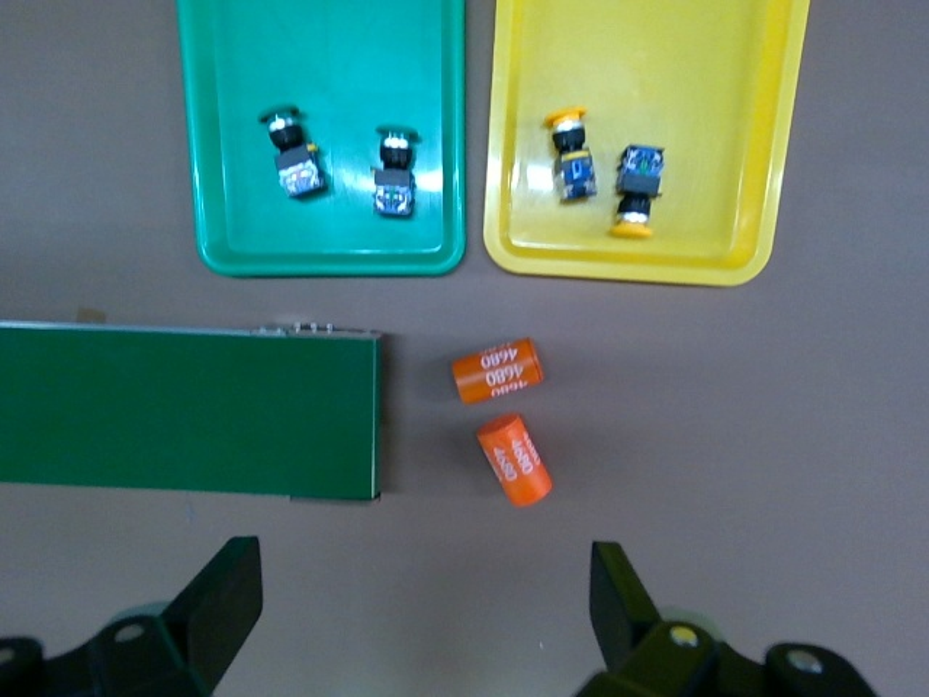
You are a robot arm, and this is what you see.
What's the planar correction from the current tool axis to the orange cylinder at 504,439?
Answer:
right 4.9 centimetres; down 6.7 centimetres
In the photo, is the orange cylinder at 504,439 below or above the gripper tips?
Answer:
above
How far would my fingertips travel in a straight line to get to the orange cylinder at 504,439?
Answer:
37.4 centimetres
